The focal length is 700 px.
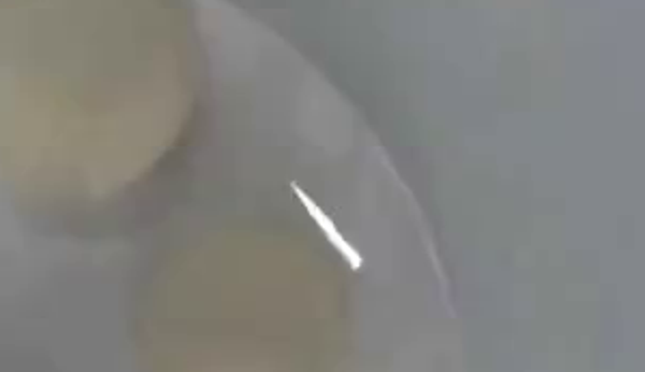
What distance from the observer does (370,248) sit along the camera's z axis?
27.3 centimetres

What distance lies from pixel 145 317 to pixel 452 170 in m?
0.15

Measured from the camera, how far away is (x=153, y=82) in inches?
9.67

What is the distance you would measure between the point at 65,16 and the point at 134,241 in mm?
81

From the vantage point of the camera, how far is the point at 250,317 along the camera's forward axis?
259 millimetres

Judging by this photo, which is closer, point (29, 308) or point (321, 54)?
point (29, 308)

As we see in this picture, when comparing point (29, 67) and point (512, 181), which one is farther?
point (512, 181)

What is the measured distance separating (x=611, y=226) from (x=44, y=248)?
0.25 meters

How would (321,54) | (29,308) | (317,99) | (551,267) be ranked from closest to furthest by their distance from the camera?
(29,308) → (317,99) → (321,54) → (551,267)

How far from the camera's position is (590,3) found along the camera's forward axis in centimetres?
36.0

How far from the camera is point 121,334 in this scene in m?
0.24

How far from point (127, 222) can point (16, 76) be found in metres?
0.06

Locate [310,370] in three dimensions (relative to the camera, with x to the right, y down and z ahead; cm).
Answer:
(-0.5, 7.0, 26.5)

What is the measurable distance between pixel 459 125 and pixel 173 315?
14.9 cm

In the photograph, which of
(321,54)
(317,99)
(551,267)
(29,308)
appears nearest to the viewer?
(29,308)

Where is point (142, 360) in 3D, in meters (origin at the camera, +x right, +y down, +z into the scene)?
(-0.064, 0.062, 0.240)

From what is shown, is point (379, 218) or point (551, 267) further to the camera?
point (551, 267)

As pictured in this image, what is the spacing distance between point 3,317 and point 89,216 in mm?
46

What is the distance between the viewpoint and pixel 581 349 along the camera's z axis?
327 mm

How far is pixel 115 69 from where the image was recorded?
23.9 cm

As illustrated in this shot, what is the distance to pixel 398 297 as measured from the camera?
10.87 inches

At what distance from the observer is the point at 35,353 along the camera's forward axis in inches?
8.79

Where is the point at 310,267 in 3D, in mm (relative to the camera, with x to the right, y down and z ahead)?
(-5, 31, 268)
